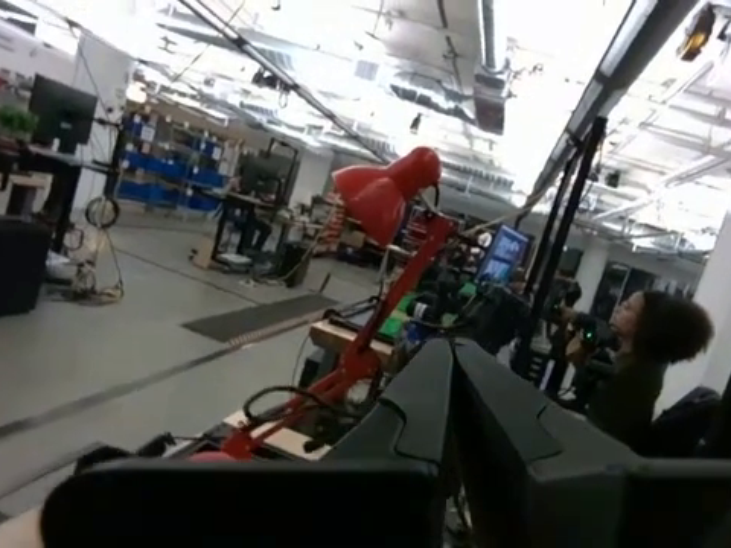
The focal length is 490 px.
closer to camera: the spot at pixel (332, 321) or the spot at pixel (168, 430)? the spot at pixel (332, 321)
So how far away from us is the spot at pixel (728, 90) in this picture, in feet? 10.8 ft
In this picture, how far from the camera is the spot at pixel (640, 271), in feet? 15.7 ft
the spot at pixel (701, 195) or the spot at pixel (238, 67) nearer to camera the spot at pixel (701, 195)
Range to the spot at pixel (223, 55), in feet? 18.2 ft
